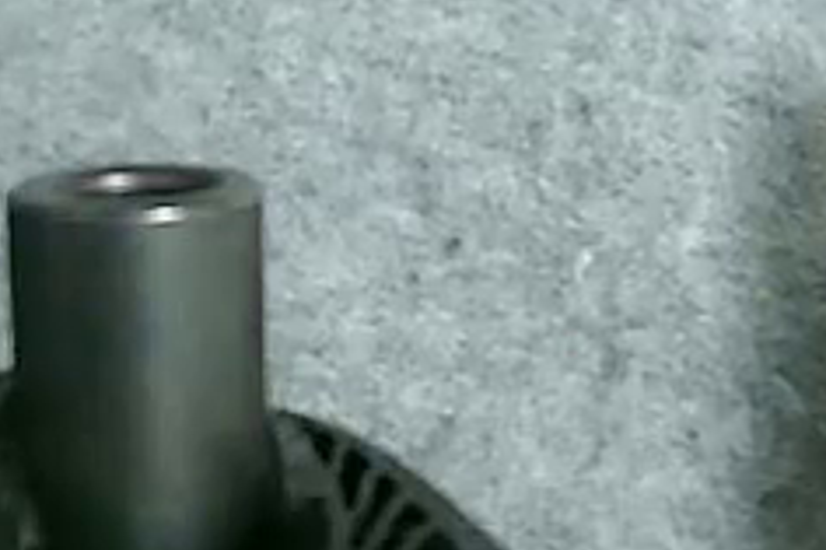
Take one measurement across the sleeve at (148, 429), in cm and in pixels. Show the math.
True size: about 1.9 cm
Edge pixels: (17, 438), (268, 421)
Size in pixels = sqrt((268 - 17)^2 + (438 - 421)^2) = 252 px
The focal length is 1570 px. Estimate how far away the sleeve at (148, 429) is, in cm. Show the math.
Depth = focal length * true size / size in pixels = 1570 * 1.9 / 252 = 11.8 cm
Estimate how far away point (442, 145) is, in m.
0.239
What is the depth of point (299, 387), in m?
0.206
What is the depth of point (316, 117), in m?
0.236
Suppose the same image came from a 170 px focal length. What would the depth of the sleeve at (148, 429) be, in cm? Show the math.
Depth = focal length * true size / size in pixels = 170 * 1.9 / 252 = 1.3 cm
